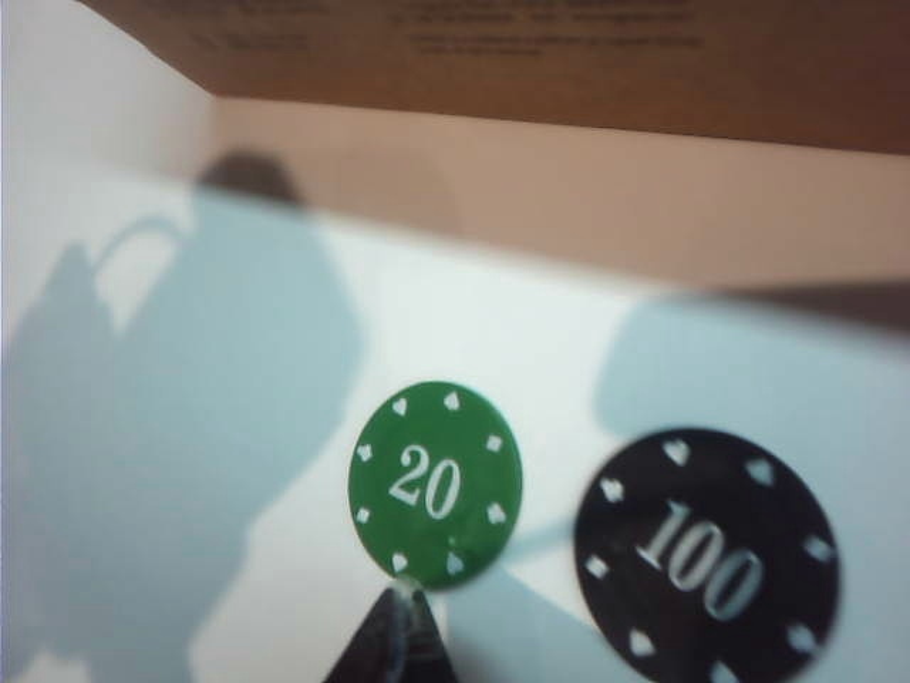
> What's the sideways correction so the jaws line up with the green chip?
Right 0.1 inches
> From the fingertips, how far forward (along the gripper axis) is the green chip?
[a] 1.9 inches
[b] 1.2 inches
b
